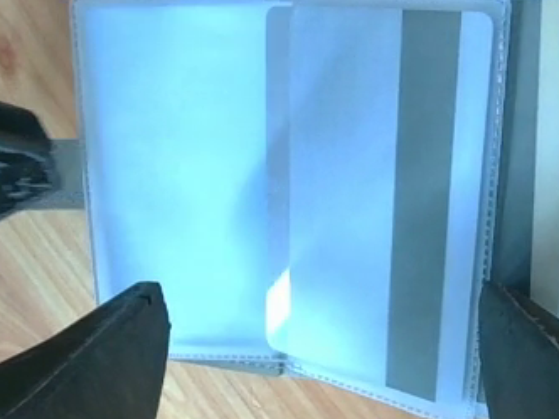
What distance is the point at [128, 414] from the camera at?
(A) 12.1 centimeters
(B) 8.4 centimeters
(C) 5.8 centimeters
(D) 17.5 centimeters
(A)

How far back from the lens is the point at [177, 32]?
(A) 3.8 centimeters
(B) 1.7 centimeters
(C) 17.7 centimeters
(D) 8.1 centimeters
(C)

Say the depth of the point at [505, 199].
(A) 14.8 centimeters
(B) 22.8 centimeters
(C) 35.2 centimeters
(A)

